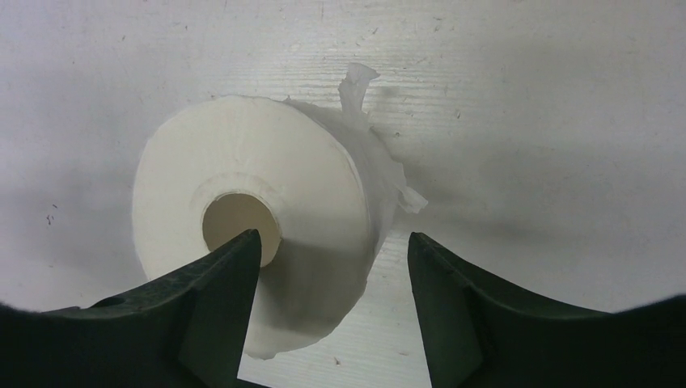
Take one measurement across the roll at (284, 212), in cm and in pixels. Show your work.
Physical span: about 15.3 cm
Opposite edges: (143, 266), (403, 167)
Span in pixels = sqrt((403 - 143)^2 + (266 - 167)^2) = 278 px
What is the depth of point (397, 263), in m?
0.236
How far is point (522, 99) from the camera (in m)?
0.200
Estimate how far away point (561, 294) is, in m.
0.213
